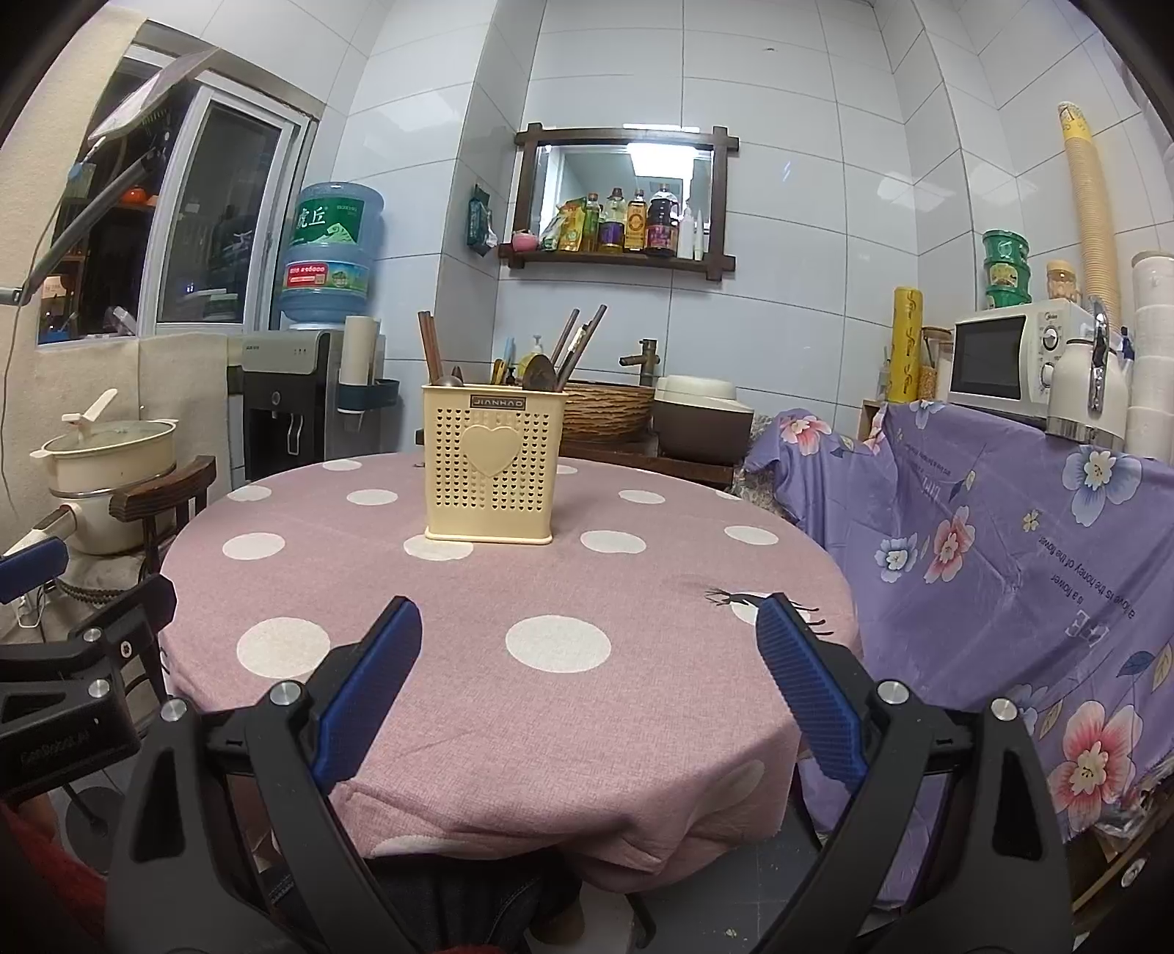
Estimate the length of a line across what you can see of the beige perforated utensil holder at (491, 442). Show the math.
True span ≈ 13.0 cm
Opposite edges: (425, 461), (556, 466)
Apparent span = sqrt((556 - 425)^2 + (466 - 461)^2) = 131 px
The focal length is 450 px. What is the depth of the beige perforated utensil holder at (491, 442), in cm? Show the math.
Depth = focal length * true span / apparent span = 450 * 13.0 / 131 = 44.7 cm
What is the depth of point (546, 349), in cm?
147.0
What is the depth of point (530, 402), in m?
0.42
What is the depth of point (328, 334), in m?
0.90
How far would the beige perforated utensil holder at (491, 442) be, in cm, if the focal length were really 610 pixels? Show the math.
Depth = focal length * true span / apparent span = 610 * 13.0 / 131 = 60.5 cm
